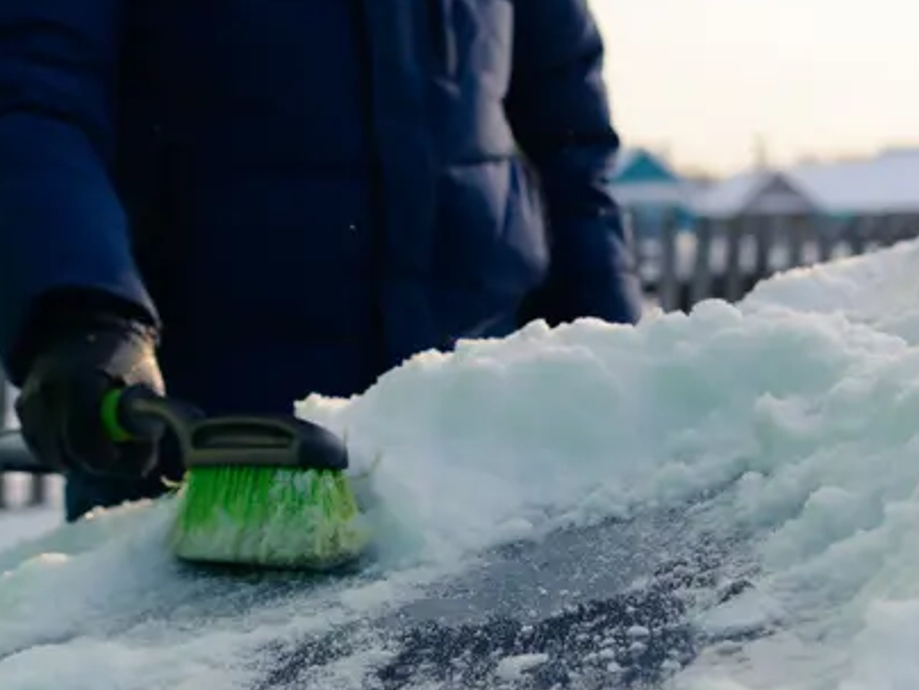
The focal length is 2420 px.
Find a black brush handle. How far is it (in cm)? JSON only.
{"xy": [148, 415], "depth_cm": 180.2}
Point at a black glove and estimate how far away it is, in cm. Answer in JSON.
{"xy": [83, 388], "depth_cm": 185.8}
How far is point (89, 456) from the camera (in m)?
1.85
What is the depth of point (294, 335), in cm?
230.3
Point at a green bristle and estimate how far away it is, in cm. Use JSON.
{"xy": [267, 518], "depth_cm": 166.7}
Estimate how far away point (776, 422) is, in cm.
163.5
